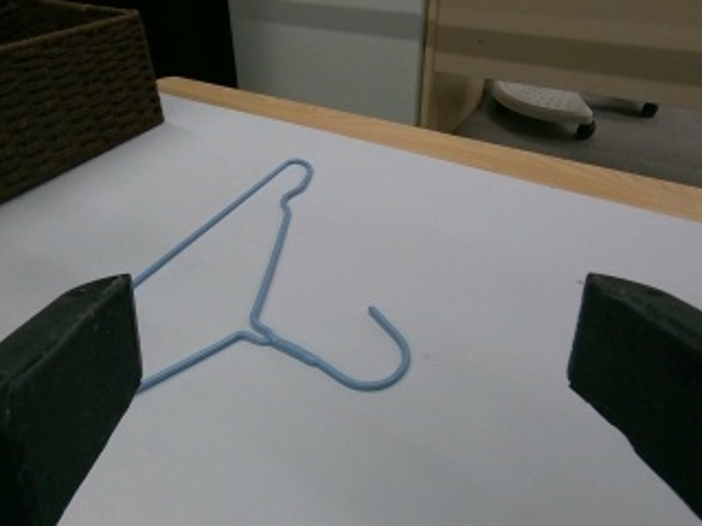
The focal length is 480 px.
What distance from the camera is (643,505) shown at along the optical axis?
216 millimetres

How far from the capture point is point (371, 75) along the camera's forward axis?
5.008 ft

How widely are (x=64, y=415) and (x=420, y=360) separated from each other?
231 millimetres

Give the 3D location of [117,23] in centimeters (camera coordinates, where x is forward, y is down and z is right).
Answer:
(45.6, -24.1, -23.4)

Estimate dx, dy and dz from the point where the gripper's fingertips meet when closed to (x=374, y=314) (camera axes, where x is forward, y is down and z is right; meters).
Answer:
(0.190, 0.026, 0.015)

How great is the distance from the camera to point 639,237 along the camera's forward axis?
360 mm

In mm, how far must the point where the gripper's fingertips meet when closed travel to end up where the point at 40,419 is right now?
69

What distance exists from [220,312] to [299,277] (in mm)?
60

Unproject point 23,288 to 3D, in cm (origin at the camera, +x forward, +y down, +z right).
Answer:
(32.5, 1.8, -23.8)

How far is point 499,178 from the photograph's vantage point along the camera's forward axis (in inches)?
16.85

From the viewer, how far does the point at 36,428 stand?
0.06 meters

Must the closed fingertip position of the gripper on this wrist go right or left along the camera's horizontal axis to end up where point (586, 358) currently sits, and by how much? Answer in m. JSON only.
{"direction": "right", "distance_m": 0.044}

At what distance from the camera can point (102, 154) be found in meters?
0.48

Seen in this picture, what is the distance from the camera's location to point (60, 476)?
0.06 meters

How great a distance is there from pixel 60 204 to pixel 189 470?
302mm

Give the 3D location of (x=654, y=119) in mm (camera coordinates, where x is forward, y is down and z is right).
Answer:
(1850, -531, 1115)

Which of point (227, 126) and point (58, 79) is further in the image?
point (227, 126)

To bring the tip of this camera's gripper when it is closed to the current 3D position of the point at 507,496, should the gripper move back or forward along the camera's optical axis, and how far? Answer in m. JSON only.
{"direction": "forward", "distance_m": 0.105}

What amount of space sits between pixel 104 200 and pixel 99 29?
6.87 inches

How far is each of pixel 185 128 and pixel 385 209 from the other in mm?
277

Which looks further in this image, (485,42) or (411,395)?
(485,42)

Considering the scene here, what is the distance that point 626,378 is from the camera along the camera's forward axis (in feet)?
0.27

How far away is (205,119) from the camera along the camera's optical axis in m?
0.55

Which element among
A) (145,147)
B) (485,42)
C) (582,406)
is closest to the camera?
(582,406)

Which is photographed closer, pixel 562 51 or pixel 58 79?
pixel 58 79

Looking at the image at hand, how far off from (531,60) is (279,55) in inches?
31.40

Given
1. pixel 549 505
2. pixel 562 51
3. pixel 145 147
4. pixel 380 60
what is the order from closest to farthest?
pixel 549 505 → pixel 145 147 → pixel 562 51 → pixel 380 60
